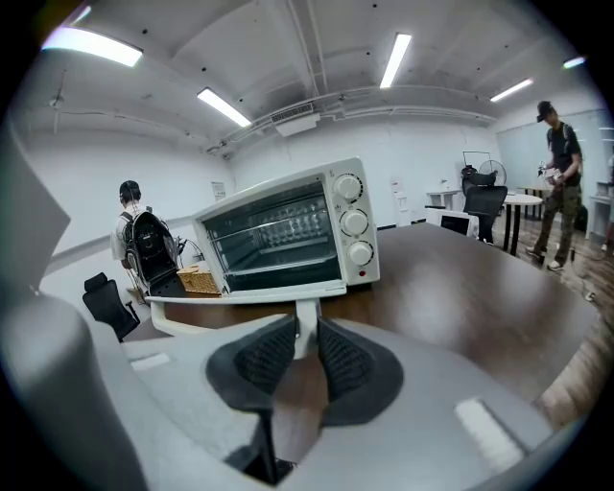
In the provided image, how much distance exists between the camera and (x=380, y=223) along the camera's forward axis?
11.286ft

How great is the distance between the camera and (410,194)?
308.2cm

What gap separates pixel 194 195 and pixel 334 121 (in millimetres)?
3663

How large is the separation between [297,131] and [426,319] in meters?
4.051

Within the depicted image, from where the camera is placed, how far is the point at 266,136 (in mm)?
3259

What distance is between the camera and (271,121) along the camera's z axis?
2573 millimetres

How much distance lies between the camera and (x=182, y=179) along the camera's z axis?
7.271 feet

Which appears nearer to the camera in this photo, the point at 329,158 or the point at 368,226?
the point at 368,226

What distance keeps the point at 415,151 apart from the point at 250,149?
14.186 feet

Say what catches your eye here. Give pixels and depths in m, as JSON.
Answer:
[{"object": "toaster oven", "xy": [289, 231], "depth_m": 0.517}]

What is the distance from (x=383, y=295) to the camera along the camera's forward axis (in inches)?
10.61

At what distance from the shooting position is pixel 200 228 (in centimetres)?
32.3

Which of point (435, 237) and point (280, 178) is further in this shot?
point (435, 237)

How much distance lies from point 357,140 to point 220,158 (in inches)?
141.70

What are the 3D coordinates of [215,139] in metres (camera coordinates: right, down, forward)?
(-2.148, -2.446, 2.561)

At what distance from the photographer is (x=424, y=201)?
306.7 centimetres

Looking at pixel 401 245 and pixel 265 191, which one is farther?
pixel 401 245

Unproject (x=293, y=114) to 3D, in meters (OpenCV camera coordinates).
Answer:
(-0.310, -2.664, 2.349)
